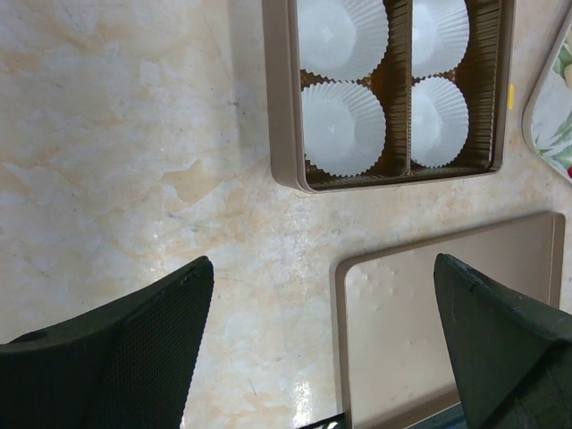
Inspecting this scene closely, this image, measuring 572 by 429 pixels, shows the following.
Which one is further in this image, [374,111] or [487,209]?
[487,209]

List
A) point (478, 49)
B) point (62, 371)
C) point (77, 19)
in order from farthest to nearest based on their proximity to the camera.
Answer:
point (478, 49) > point (77, 19) > point (62, 371)

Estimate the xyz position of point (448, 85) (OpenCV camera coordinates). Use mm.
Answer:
(145, -115, 332)

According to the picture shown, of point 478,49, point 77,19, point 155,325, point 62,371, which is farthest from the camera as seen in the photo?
point 478,49

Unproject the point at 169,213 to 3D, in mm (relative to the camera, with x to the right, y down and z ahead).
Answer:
(-85, -1, 295)

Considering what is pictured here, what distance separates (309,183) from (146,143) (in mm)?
118

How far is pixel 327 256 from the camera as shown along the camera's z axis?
0.350 meters

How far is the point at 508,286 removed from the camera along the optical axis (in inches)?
17.65

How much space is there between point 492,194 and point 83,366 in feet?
1.435

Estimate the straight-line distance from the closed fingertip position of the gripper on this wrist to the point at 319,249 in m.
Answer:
0.199

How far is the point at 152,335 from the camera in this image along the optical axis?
0.100 metres

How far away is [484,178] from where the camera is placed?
1.327ft

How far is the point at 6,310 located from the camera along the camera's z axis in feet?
0.885

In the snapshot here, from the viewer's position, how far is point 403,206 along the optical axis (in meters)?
0.371

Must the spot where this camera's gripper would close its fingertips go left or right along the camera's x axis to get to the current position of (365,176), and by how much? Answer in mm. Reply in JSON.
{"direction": "right", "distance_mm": 50}

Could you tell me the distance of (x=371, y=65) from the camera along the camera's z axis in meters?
0.300

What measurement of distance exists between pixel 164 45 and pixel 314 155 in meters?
0.132

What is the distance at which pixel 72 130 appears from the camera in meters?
0.264

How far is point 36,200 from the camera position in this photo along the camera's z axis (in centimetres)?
26.4

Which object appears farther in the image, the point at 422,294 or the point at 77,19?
the point at 422,294

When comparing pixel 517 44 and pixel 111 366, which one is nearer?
pixel 111 366

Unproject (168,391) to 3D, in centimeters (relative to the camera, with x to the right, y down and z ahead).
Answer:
(-3.2, 4.8, 10.9)

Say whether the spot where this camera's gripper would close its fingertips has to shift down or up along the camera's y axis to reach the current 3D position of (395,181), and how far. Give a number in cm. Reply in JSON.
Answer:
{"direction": "up", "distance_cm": 4.5}

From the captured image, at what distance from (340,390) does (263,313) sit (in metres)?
0.127

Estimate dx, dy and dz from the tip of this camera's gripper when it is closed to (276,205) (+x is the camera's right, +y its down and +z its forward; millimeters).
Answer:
(-22, -27, 176)

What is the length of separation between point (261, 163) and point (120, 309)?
226mm

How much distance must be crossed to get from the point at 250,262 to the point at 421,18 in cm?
25.8
